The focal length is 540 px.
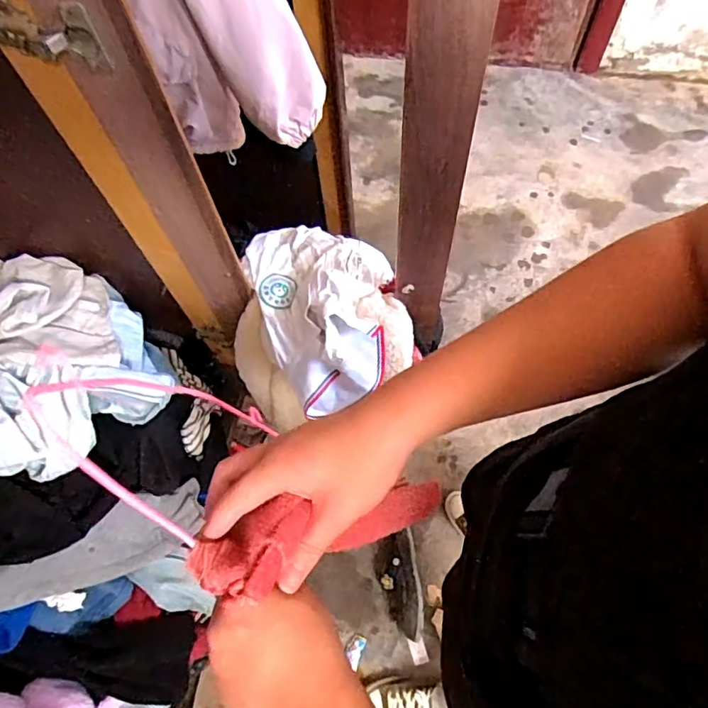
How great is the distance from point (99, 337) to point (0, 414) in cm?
16.5

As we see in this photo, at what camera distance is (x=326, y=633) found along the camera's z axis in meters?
0.368

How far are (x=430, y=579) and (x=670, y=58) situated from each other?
6.277 feet

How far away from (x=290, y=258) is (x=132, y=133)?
335mm

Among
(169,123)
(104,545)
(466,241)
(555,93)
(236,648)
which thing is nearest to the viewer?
(236,648)

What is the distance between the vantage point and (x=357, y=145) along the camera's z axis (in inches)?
73.76

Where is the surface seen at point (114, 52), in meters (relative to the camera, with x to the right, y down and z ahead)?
(-0.202, -0.254, 0.454)

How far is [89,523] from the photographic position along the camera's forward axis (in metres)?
0.779

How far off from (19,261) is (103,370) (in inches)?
9.48

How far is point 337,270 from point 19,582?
0.634 m

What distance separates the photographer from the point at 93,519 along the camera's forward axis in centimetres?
78.3

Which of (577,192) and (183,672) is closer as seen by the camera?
(183,672)

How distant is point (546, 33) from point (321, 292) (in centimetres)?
167.0

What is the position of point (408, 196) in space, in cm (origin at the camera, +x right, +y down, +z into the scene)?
(6.5, -18.7, 64.1)

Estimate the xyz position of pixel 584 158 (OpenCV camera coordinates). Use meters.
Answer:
(0.777, -0.660, 1.819)

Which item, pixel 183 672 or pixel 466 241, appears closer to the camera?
pixel 183 672

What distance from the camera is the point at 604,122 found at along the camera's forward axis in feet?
6.184

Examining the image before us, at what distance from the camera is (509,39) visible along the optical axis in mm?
1900

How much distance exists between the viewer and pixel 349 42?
2.144 m

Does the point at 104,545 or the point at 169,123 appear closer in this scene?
the point at 169,123

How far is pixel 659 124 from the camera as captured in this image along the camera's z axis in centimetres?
187.5

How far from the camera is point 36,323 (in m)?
0.765

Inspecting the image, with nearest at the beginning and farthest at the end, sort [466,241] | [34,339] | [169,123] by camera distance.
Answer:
[169,123] < [34,339] < [466,241]
